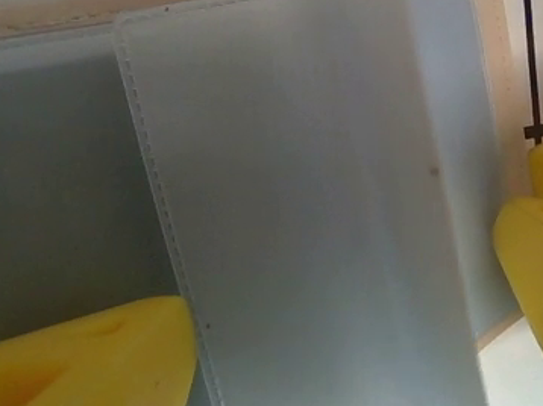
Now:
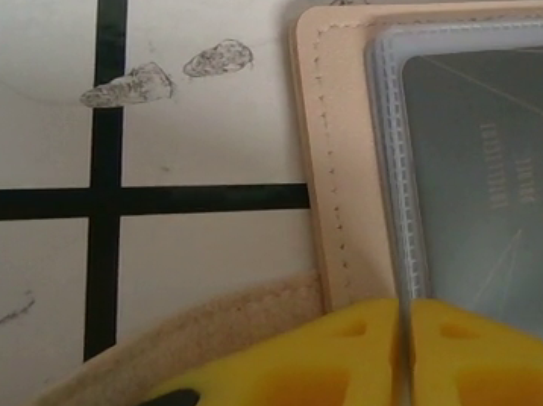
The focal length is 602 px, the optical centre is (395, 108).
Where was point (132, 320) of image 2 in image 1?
out of view
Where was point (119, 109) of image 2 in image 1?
out of view
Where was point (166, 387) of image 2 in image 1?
on the gripper
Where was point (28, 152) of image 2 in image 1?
out of view
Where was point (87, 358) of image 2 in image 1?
out of view
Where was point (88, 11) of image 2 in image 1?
out of view
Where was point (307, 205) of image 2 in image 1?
out of view
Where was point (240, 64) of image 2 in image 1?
out of view
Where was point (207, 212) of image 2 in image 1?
out of view
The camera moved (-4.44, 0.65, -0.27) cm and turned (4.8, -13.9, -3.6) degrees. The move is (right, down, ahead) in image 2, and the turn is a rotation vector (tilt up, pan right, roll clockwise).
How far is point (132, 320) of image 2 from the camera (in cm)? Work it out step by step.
Same point in image 1: out of view, so can't triangulate
Estimated depth ≈ 8.2 cm
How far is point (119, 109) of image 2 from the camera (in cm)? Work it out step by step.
Same point in image 1: out of view, so can't triangulate
Estimated depth ≈ 8.3 cm
